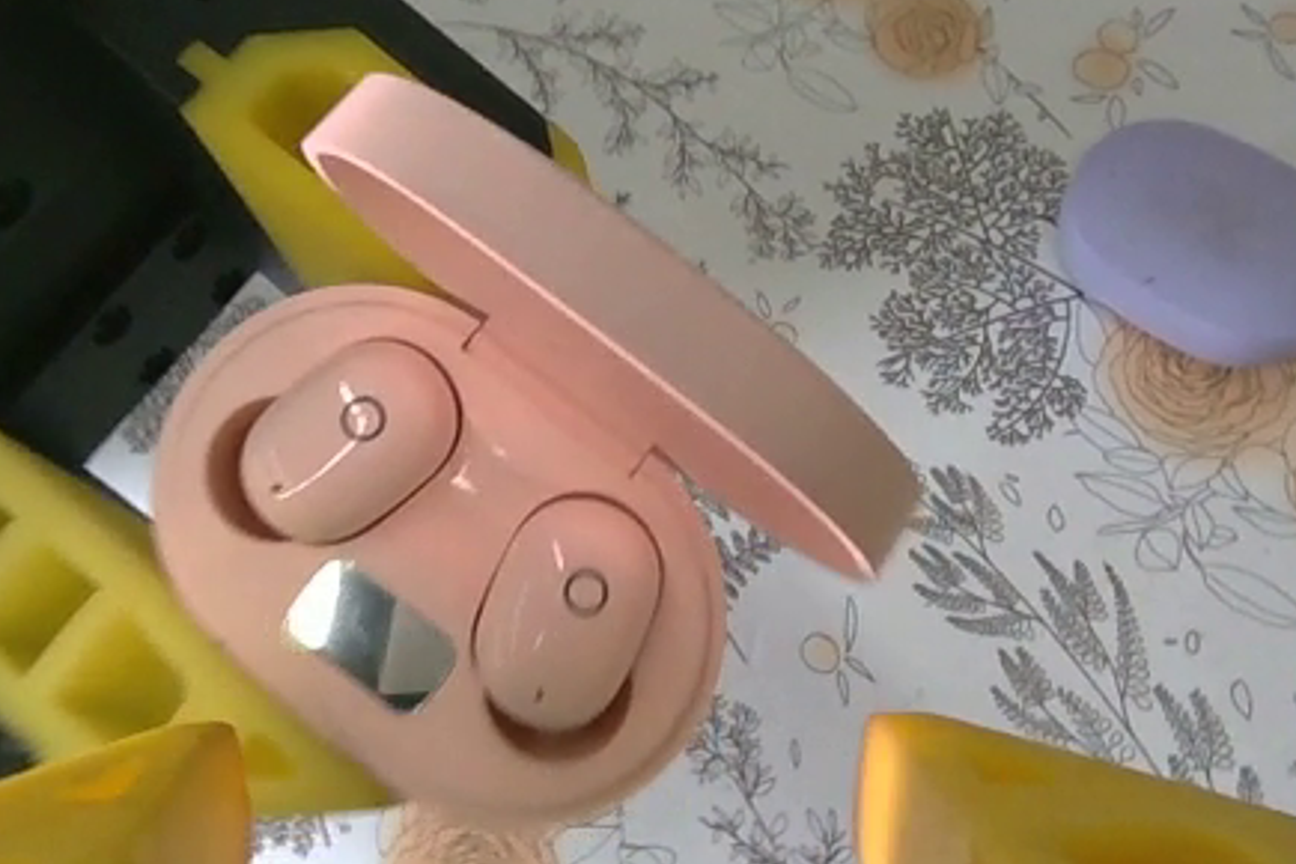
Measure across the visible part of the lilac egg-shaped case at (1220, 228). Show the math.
Real size ≈ 4.4 cm
Edge pixels: (1163, 344), (1260, 149)
Apparent size = √((1260 − 1163)² + (344 − 149)²) = 218 px
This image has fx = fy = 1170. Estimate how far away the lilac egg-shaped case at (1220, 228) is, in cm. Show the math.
Distance from the camera = focal length × real size ÷ apparent size = 1170 × 4.4 ÷ 218 = 23.6 cm
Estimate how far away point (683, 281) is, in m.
0.081
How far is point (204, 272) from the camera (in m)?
0.171
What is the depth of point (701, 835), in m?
0.244
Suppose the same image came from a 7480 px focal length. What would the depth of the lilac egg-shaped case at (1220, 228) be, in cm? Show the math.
Distance from the camera = focal length × real size ÷ apparent size = 7480 × 4.4 ÷ 218 = 151.0 cm
